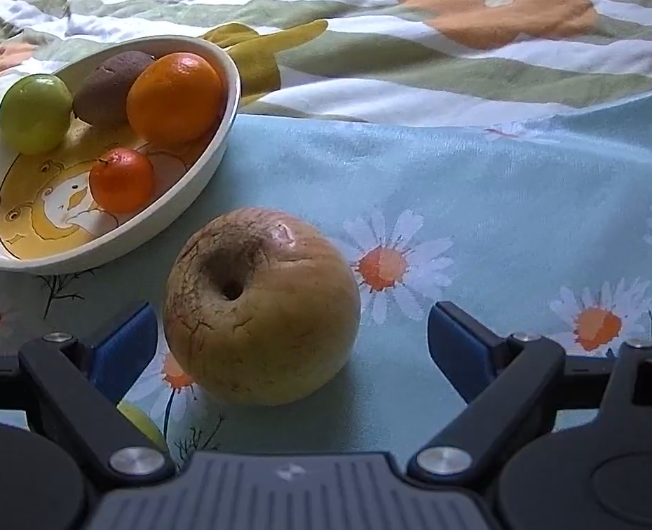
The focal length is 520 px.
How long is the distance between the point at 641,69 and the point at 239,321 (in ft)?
1.873

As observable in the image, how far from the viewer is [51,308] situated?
0.811 feet

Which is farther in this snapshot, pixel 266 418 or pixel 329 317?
pixel 266 418

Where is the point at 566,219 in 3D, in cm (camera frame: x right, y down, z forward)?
(11.2, -1.8, 22.5)

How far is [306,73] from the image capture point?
595mm

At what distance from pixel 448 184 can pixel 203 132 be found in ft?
0.451

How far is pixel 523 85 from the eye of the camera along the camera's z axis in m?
0.532

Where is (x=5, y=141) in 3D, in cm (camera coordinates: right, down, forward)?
(-22.2, -7.9, 30.7)

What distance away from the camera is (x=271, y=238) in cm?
15.3

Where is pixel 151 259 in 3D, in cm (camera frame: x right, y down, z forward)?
(-8.8, -0.2, 25.4)

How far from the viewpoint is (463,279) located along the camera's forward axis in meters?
0.218

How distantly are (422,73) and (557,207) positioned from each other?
15.51 inches

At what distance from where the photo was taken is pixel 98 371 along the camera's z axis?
0.099m

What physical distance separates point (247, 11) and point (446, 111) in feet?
1.301

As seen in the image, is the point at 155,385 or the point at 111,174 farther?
the point at 111,174

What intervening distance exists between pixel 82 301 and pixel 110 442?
0.207m

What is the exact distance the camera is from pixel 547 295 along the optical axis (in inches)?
8.10

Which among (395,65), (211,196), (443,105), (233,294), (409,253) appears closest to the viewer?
(233,294)

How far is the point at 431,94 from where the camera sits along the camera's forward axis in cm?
55.0

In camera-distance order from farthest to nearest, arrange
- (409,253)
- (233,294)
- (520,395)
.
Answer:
1. (409,253)
2. (233,294)
3. (520,395)

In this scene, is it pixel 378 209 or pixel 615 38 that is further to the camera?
pixel 615 38

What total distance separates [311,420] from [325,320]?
5.9 centimetres

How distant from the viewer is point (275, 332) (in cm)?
15.5
